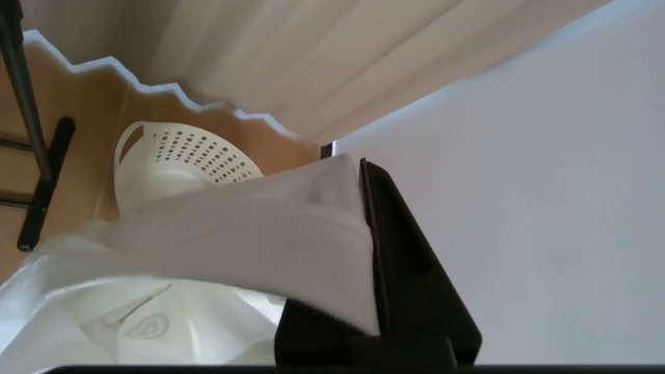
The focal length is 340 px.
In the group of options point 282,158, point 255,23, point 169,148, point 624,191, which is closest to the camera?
point 624,191

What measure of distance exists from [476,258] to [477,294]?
95 millimetres

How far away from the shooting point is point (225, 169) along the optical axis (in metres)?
1.160

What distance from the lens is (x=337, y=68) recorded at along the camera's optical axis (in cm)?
107.1

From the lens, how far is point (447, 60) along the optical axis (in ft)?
3.263

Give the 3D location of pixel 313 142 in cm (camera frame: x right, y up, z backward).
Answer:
(-8.9, 21.6, -161.2)

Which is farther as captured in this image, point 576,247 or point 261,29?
point 261,29

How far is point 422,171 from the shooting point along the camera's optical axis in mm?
1126

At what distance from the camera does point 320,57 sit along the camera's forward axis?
3.370 feet

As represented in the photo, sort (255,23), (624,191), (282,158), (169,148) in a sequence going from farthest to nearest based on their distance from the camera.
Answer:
(282,158) > (169,148) > (255,23) > (624,191)

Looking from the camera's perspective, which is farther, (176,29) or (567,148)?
(176,29)

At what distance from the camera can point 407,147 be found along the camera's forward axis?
120.0 centimetres

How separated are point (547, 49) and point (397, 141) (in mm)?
524

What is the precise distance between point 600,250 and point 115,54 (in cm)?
146.0

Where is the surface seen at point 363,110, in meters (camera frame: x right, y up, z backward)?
(0.119, 0.297, -1.300)

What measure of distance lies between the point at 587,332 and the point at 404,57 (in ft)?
2.657

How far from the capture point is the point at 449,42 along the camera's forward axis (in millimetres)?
924

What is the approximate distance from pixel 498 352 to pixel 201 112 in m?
1.270

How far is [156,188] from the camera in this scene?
114.2 centimetres

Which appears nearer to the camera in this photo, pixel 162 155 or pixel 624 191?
pixel 624 191

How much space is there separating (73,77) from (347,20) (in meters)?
0.917

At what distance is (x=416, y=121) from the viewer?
3.910 ft

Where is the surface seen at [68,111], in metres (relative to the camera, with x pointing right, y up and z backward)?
(-0.841, 0.245, -1.068)
